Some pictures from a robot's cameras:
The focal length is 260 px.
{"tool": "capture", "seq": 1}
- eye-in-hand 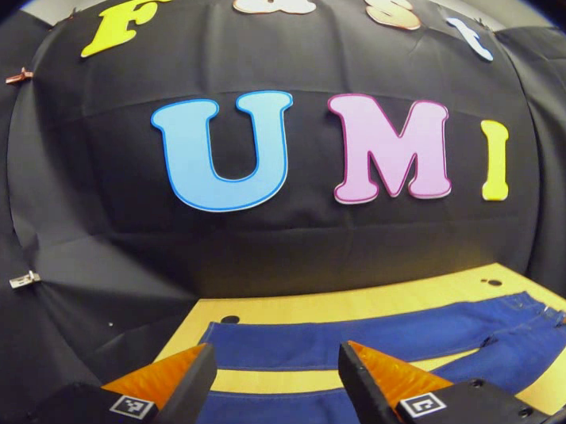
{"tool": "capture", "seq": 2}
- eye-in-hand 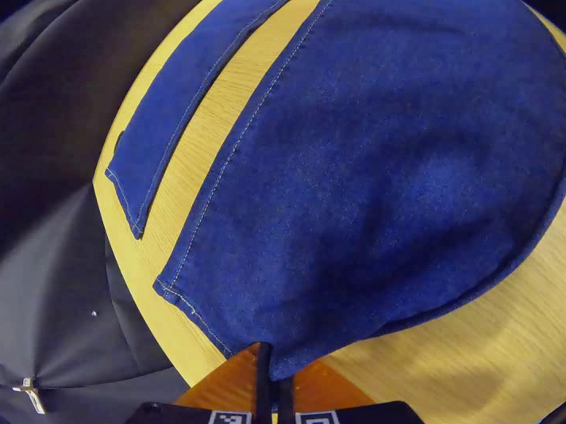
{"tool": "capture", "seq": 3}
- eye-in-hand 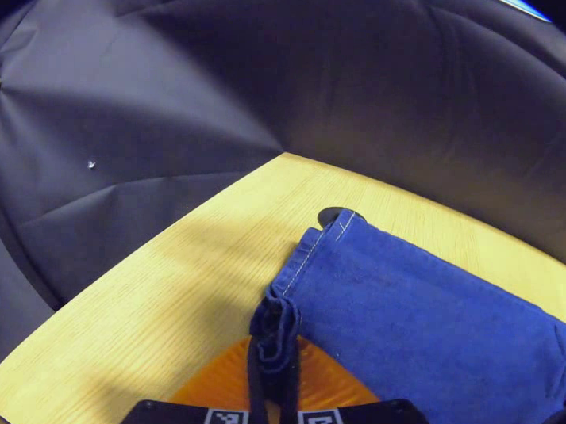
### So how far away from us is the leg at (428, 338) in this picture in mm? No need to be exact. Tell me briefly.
About 136 mm from the camera.

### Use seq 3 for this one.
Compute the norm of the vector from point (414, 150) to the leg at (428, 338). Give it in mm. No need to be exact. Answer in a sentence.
I get 233 mm.

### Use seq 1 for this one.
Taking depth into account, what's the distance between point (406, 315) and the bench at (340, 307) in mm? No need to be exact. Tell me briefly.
Estimated: 195 mm.

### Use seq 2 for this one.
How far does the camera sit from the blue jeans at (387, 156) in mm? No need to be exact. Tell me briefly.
Maybe 109 mm.

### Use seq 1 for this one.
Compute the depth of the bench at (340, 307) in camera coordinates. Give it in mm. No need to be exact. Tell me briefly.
Looks like 666 mm.

